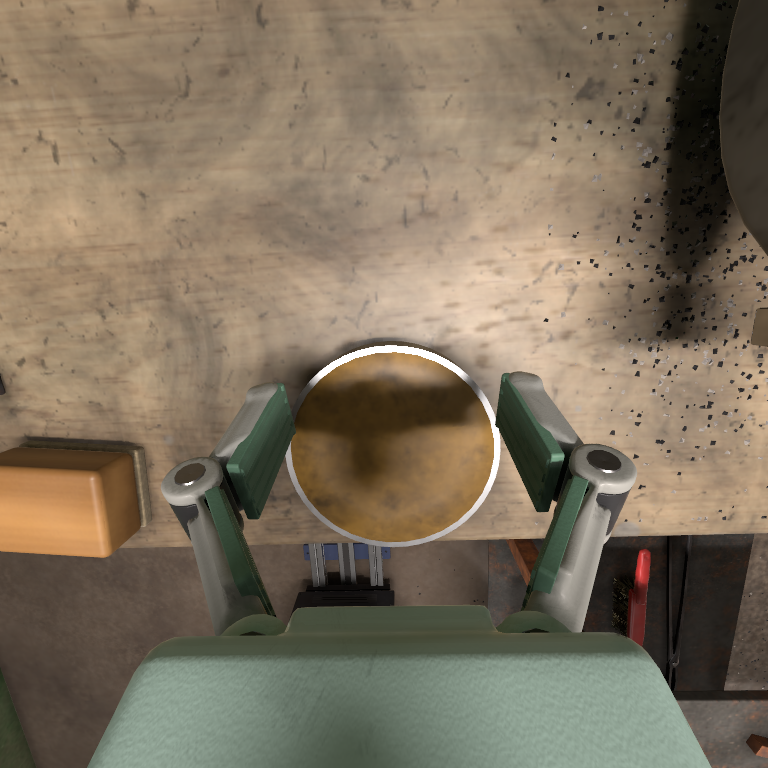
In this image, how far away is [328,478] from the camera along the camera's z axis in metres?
0.185

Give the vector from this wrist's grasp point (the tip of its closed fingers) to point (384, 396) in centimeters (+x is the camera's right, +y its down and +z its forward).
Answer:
(-0.3, -0.4, 3.8)

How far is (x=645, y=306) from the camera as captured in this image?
183 mm

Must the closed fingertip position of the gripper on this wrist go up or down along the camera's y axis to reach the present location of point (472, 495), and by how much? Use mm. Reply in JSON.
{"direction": "down", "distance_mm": 47}

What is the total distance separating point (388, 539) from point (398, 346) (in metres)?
0.104

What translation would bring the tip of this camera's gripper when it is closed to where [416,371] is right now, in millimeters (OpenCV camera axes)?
(12, -16, 34)

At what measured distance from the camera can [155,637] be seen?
1347 millimetres

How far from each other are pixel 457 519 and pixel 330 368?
0.104m

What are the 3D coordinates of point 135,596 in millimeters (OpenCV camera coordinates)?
(-915, 783, 1309)

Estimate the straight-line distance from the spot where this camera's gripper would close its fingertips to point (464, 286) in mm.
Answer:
86

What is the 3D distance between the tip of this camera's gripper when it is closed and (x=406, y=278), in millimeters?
81

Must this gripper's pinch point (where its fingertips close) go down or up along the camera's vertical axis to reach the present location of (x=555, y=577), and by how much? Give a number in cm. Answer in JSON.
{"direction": "down", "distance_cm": 2.7}

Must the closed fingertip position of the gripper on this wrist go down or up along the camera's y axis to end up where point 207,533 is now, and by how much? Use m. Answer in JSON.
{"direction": "down", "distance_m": 0.024}

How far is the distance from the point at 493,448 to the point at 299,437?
0.098m

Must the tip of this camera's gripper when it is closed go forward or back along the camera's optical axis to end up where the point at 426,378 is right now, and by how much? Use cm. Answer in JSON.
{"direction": "forward", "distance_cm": 3.4}

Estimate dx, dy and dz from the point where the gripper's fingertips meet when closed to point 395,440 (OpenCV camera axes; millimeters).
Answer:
(2, 18, 44)

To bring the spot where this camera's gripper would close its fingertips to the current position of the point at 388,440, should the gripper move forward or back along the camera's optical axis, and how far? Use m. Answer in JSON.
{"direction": "forward", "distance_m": 0.044}

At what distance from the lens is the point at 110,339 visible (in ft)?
0.645

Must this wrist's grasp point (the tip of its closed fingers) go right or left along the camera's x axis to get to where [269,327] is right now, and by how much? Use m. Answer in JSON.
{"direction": "left", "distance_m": 0.065}

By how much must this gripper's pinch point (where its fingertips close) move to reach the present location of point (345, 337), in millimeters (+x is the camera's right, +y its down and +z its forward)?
(-24, -35, 56)
